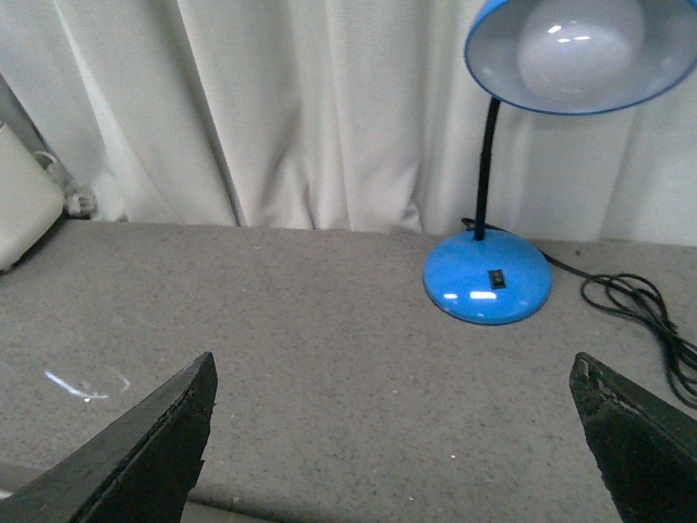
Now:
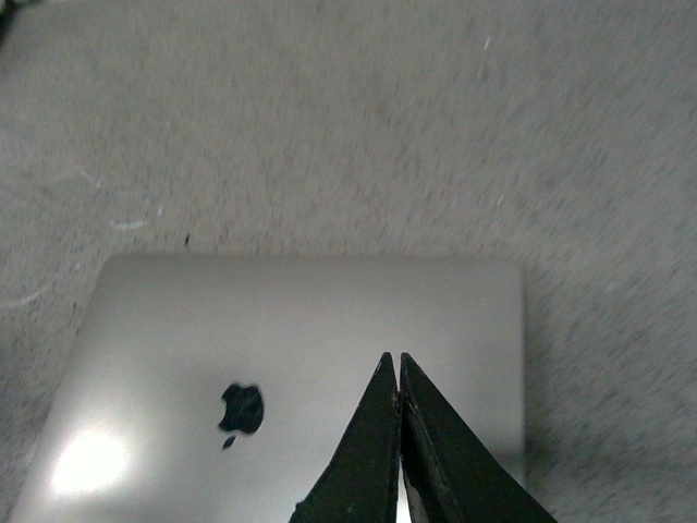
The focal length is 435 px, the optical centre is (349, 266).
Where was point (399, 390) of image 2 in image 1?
on the gripper
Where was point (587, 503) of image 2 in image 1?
out of view
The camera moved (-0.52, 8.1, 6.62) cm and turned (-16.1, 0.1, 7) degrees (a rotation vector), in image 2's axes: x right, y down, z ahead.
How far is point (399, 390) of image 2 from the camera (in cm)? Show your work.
Same point in image 1: it moves with the camera, so can't triangulate
Depth ≈ 8.6 cm
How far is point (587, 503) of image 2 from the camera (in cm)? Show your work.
Same point in image 1: out of view, so can't triangulate
Depth ≈ 21.3 cm
